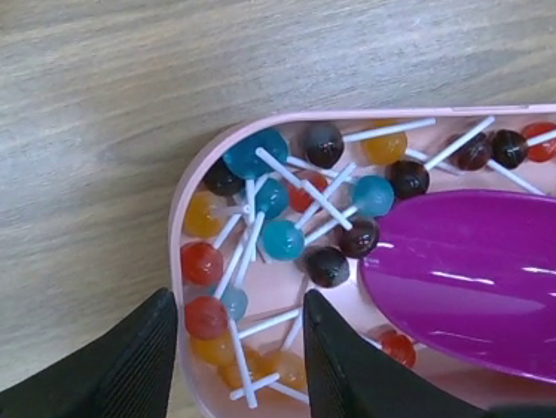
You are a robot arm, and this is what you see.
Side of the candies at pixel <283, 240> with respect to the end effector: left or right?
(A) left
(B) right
B
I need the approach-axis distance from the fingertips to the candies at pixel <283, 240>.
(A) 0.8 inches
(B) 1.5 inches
B
